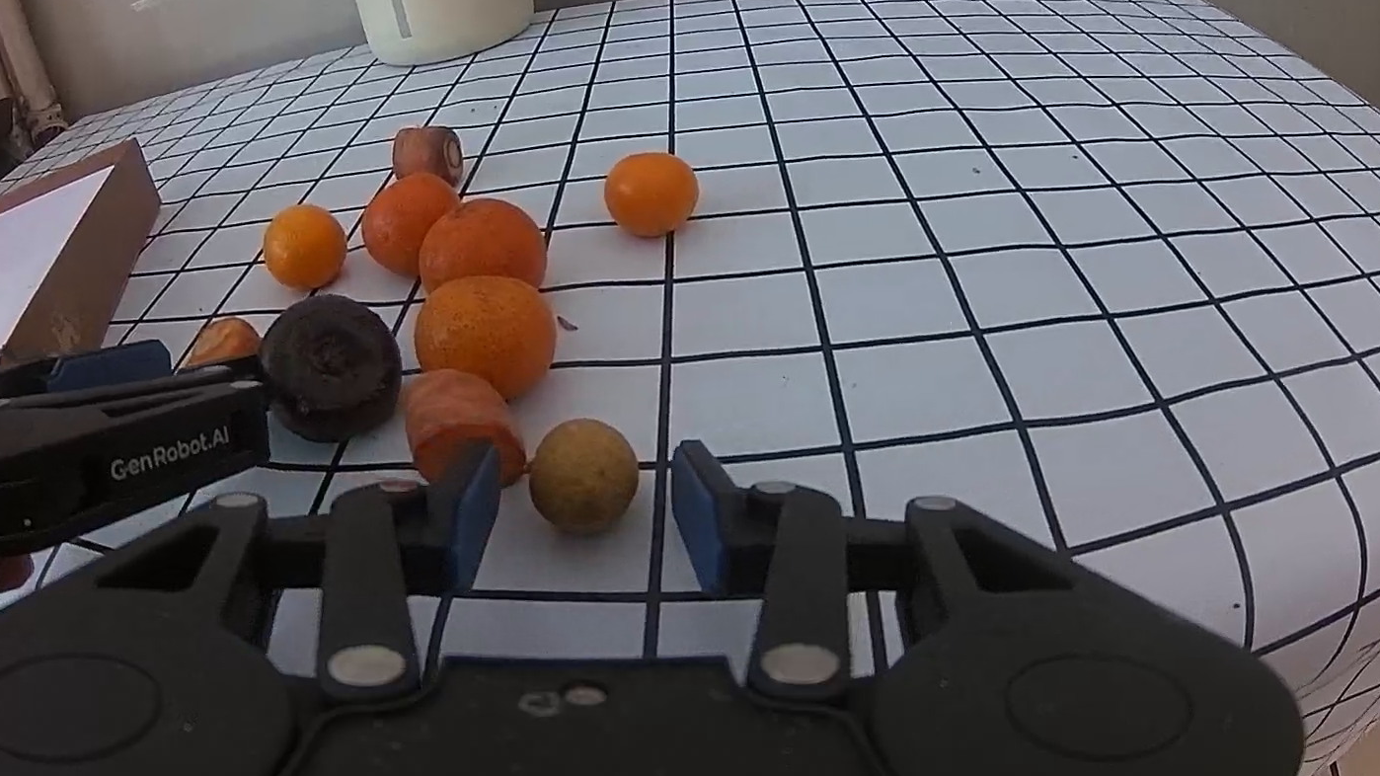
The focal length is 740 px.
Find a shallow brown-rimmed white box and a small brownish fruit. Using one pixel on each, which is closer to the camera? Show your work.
Shallow brown-rimmed white box: pixel (74, 255), depth: about 26.8 cm
Small brownish fruit: pixel (584, 464), depth: about 15.6 cm
Compare the depths: 15.6 < 26.8
Answer: small brownish fruit
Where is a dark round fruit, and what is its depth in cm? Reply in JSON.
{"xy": [333, 361], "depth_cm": 20.1}
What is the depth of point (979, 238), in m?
0.232
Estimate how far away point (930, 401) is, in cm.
17.8
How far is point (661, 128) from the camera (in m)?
0.347
